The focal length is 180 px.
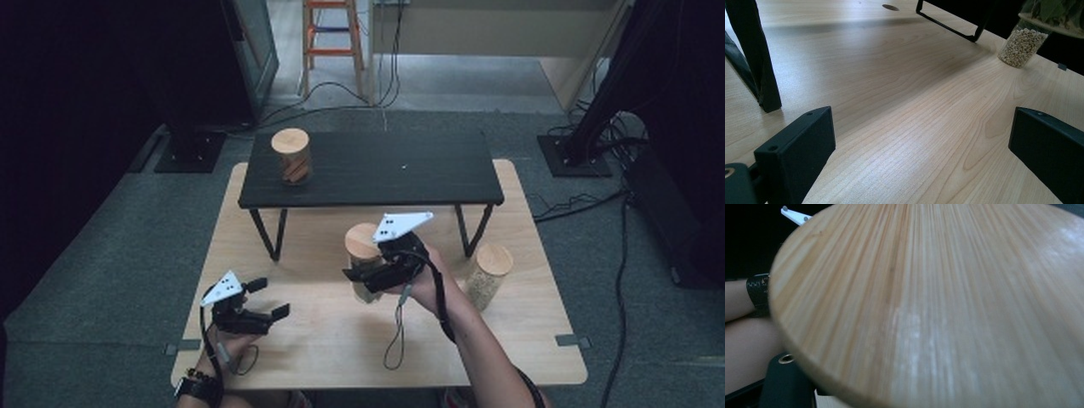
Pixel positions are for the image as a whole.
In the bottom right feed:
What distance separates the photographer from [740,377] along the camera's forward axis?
31.4 cm

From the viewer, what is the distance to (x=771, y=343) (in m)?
0.358

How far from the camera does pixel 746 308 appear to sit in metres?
0.344

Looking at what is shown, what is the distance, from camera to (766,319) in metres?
0.365

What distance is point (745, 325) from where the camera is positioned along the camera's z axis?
13.69 inches

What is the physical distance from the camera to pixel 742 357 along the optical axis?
32.2cm

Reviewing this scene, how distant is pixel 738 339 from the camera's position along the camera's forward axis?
331 mm

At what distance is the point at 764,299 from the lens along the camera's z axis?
33.8cm

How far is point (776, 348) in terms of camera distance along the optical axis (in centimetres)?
36.5
